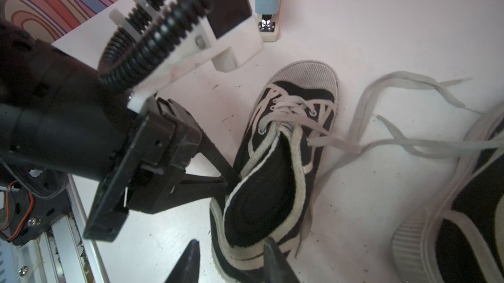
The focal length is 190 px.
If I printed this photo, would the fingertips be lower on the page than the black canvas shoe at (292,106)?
Yes.

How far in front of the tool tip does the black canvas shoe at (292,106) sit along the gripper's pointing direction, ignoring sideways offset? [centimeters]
Estimated 12.6 cm.

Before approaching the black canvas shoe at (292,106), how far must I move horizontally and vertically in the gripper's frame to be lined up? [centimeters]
To line the gripper up with the black canvas shoe at (292,106) in its own frame, it should move 5.9 cm right and 3.4 cm up.

